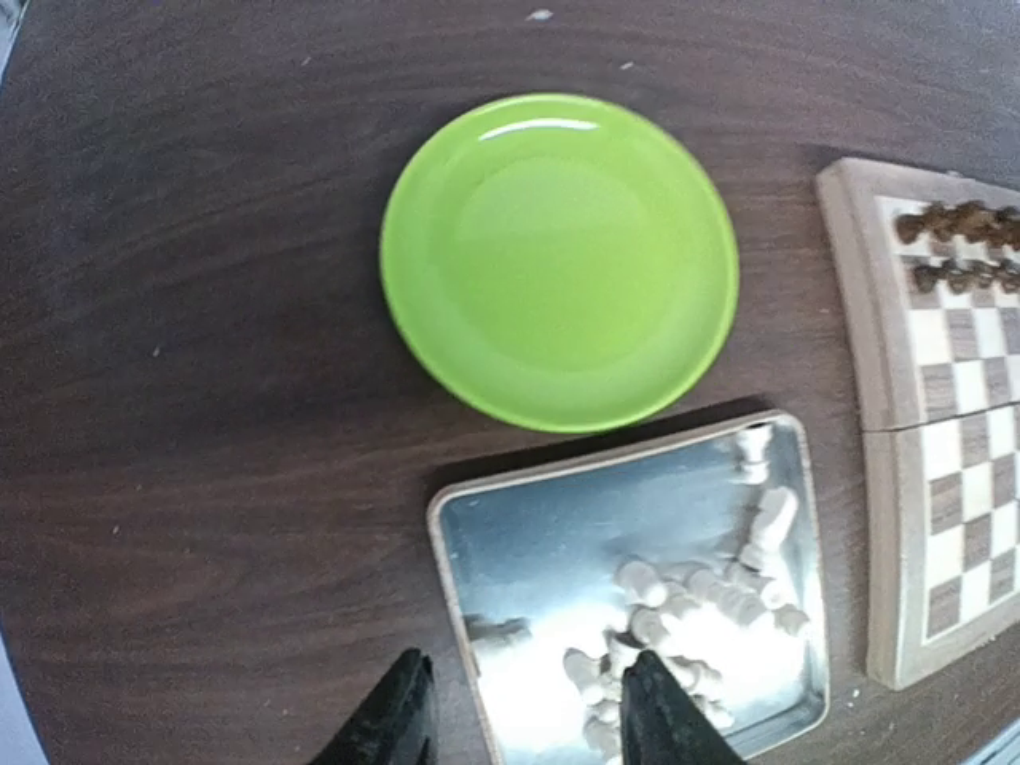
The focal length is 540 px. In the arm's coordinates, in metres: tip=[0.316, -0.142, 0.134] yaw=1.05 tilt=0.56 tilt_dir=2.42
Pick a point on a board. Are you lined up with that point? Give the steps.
Board: pixel (936, 354)
Going straight down, the gripper lands at: (492, 563)
Offset right in the image ≈ 0.226 m
Offset up in the image ≈ 0.092 m
Image right, in the arm's axes = (cos(yaw), sin(yaw)) = (cos(1.05), sin(1.05)) = (0.498, 0.867)
Image up, in the arm's axes = (-sin(yaw), cos(yaw)) = (-0.867, 0.498)
Move = offset right * image right + offset up * image up = 0.226 * (0.498, 0.867) + 0.092 * (-0.867, 0.498) = (0.033, 0.242) m
Target = tip + move = (0.316, -0.142) + (0.033, 0.242) = (0.349, 0.100) m
Length of the move = sqrt(0.033^2 + 0.242^2) = 0.244 m
Lined up (within 0.02 m)? 0.244 >= 0.02, so no
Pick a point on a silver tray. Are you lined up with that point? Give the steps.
Silver tray: pixel (529, 542)
Going straight down, the gripper lands at: (492, 563)
Offset right in the image ≈ 0.016 m
Offset up in the image ≈ 0.009 m
Image right, in the arm's axes = (cos(yaw), sin(yaw)) = (cos(1.05), sin(1.05)) = (0.498, 0.867)
Image up, in the arm's axes = (-sin(yaw), cos(yaw)) = (-0.867, 0.498)
Move = offset right * image right + offset up * image up = 0.016 * (0.498, 0.867) + 0.009 * (-0.867, 0.498) = (0.000, 0.018) m
Target = tip + move = (0.316, -0.142) + (0.000, 0.018) = (0.316, -0.124) m
Length of the move = sqrt(0.000^2 + 0.018^2) = 0.018 m
Lined up (within 0.02 m)? 0.018 < 0.02, so yes
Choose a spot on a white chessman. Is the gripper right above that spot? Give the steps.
White chessman: pixel (776, 509)
Going straight down, the gripper lands at: (492, 563)
Offset right in the image ≈ 0.124 m
Offset up in the image ≈ 0.019 m
Image right, in the arm's axes = (cos(yaw), sin(yaw)) = (cos(1.05), sin(1.05)) = (0.498, 0.867)
Image up, in the arm's axes = (-sin(yaw), cos(yaw)) = (-0.867, 0.498)
Move = offset right * image right + offset up * image up = 0.124 * (0.498, 0.867) + 0.019 * (-0.867, 0.498) = (0.045, 0.117) m
Target = tip + move = (0.316, -0.142) + (0.045, 0.117) = (0.361, -0.025) m
Length of the move = sqrt(0.045^2 + 0.117^2) = 0.125 m
Lined up (within 0.02 m)? 0.125 >= 0.02, so no
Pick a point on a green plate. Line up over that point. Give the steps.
Green plate: pixel (561, 246)
Going straight down, the gripper lands at: (492, 563)
Offset right in the image ≈ 0.028 m
Offset up in the image ≈ 0.134 m
Image right, in the arm's axes = (cos(yaw), sin(yaw)) = (cos(1.05), sin(1.05)) = (0.498, 0.867)
Image up, in the arm's axes = (-sin(yaw), cos(yaw)) = (-0.867, 0.498)
Move = offset right * image right + offset up * image up = 0.028 * (0.498, 0.867) + 0.134 * (-0.867, 0.498) = (-0.102, 0.091) m
Target = tip + move = (0.316, -0.142) + (-0.102, 0.091) = (0.214, -0.051) m
Length of the move = sqrt((-0.102)^2 + 0.091^2) = 0.137 m
Lined up already (within 0.02 m)? 0.137 >= 0.02, so no
